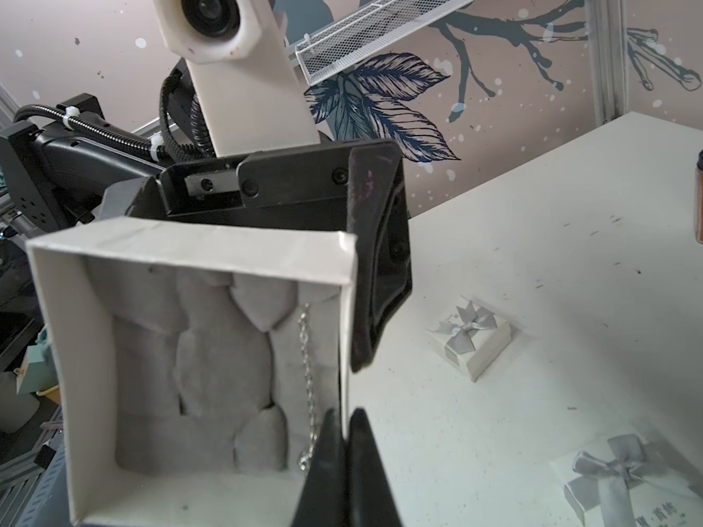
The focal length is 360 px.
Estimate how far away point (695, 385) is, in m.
0.327
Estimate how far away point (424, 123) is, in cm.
72.4
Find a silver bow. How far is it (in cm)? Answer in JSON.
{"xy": [476, 319], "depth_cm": 43.5}
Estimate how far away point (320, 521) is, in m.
0.061
